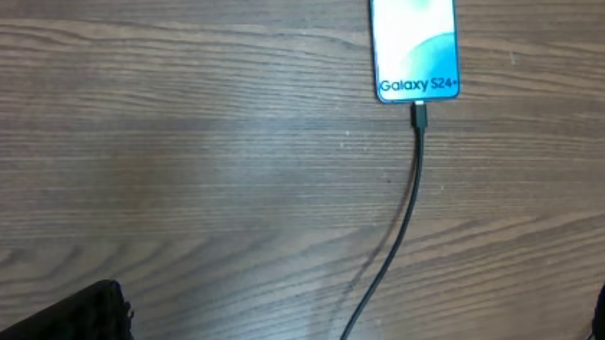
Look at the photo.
How far is pixel (440, 176) from where the picture was taken? I need it in millimeters. -> 403 millimeters
Pixel (562, 134) and pixel (571, 10): distance? I need it in millimeters. -> 119 millimeters
What is the distance between the camera and pixel (74, 166)? I need it in millimeters. -> 356 millimeters
